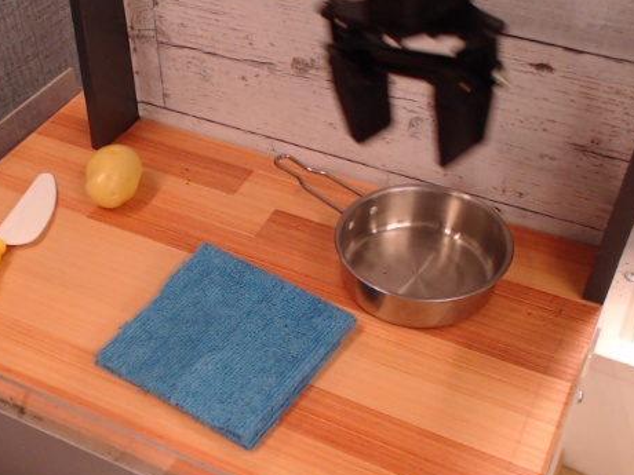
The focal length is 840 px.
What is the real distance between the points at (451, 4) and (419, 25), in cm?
2.3
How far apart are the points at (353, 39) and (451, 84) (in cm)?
6.6
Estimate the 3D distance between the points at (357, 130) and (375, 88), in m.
0.02
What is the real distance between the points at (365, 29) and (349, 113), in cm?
4.1
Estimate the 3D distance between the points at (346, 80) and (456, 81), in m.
0.07
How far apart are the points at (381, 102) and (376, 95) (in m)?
0.006
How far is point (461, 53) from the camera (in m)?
0.36
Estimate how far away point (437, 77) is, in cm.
36.4
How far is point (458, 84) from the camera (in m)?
0.36
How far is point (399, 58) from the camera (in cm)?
38.7
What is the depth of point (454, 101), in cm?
36.5
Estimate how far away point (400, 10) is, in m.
0.36
